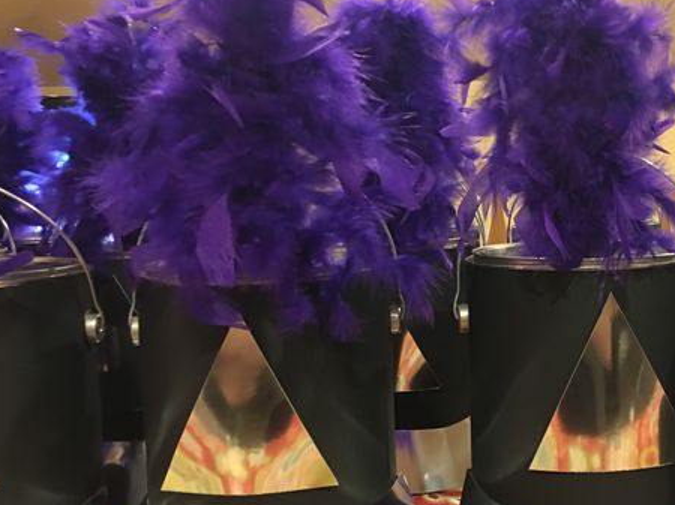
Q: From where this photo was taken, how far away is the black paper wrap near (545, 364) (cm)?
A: Around 71.5 centimeters.
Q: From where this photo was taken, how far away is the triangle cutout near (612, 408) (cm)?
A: Around 71.2 centimeters.
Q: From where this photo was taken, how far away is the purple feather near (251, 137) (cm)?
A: Around 64.5 centimeters.
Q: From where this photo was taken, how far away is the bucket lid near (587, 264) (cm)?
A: Around 70.5 centimeters.
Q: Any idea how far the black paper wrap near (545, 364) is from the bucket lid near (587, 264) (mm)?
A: Close to 70 millimeters.
